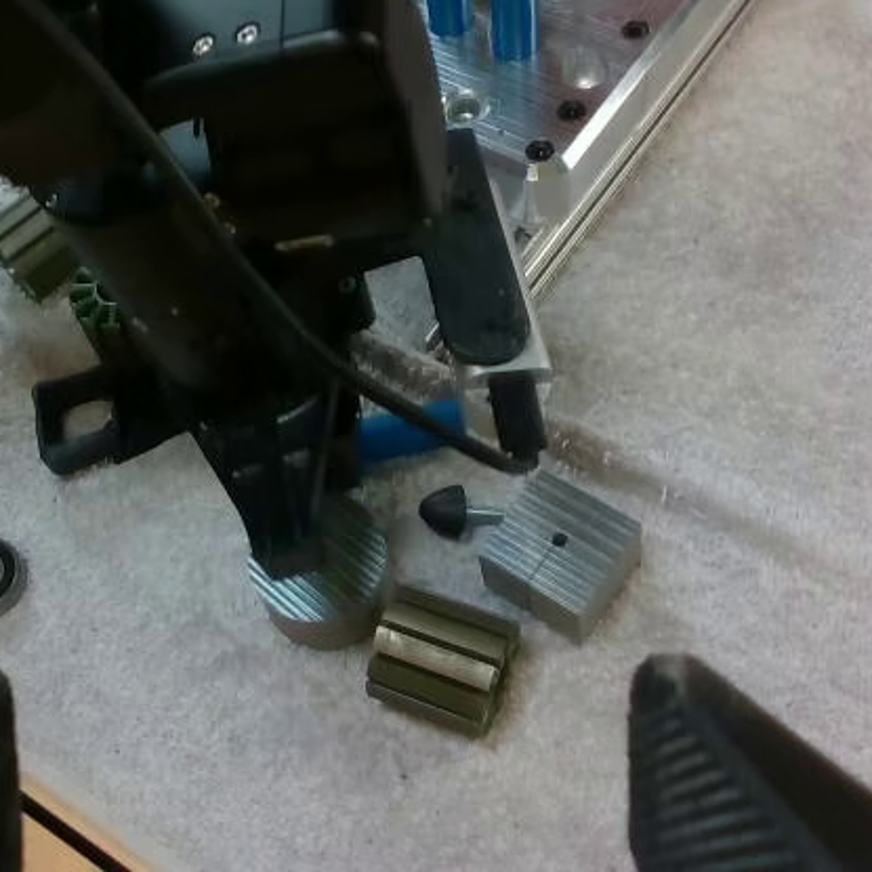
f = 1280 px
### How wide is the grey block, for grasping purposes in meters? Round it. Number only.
0.05

